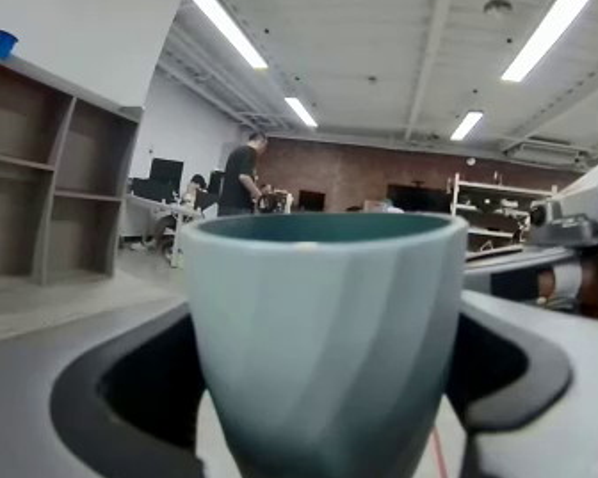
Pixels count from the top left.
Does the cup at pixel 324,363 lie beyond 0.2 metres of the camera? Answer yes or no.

no

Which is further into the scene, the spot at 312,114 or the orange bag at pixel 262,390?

I don't see any orange bag in this image.

